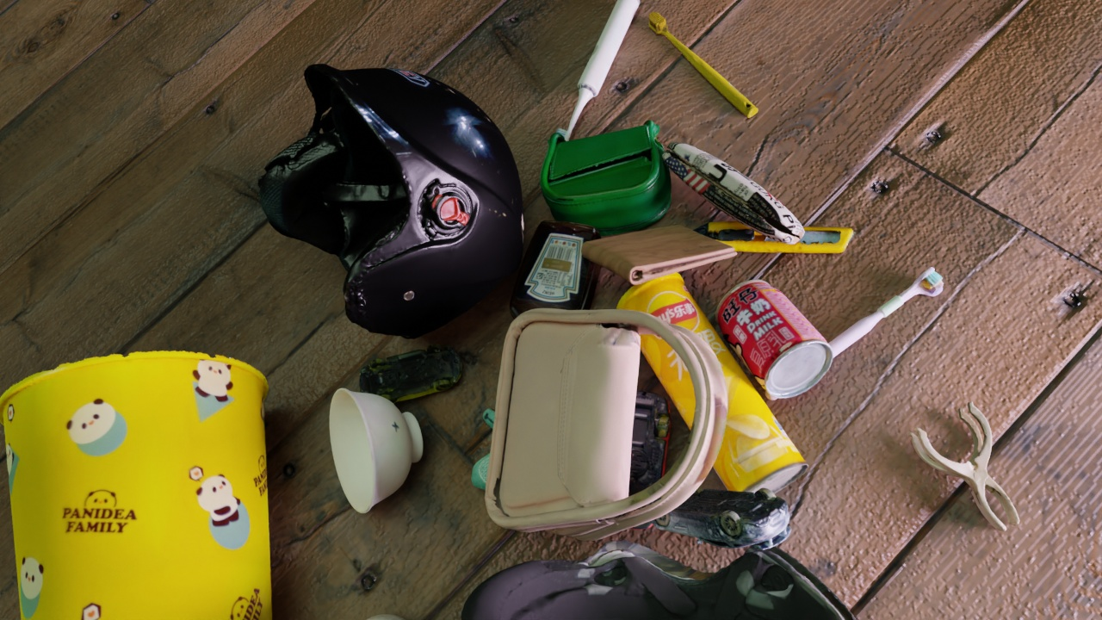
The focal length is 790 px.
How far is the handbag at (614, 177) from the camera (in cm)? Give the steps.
Opposite edges: (540, 179), (671, 180)
Physical size ~ 13.8 cm
Size in pixels = sqrt((671 - 540)**2 + (180 - 179)**2) = 131 px
Depth = focal length * physical size / size in pixels = 790 * 13.8 / 131 = 83.2 cm
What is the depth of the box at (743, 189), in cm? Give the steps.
Opposite edges: (664, 146), (802, 239)
Physical size ~ 16.0 cm
Size in pixels = sqrt((802 - 664)**2 + (239 - 146)**2) = 166 px
Depth = focal length * physical size / size in pixels = 790 * 16.0 / 166 = 76.1 cm
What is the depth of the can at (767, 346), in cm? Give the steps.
Opposite edges: (736, 286), (812, 387)
Physical size ~ 11.2 cm
Size in pixels = sqrt((812 - 736)**2 + (387 - 286)**2) = 126 px
Depth = focal length * physical size / size in pixels = 790 * 11.2 / 126 = 70.2 cm
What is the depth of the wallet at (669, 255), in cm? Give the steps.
Opposite edges: (582, 247), (736, 255)
Physical size ~ 14.6 cm
Size in pixels = sqrt((736 - 582)**2 + (255 - 247)**2) = 154 px
Depth = focal length * physical size / size in pixels = 790 * 14.6 / 154 = 74.9 cm
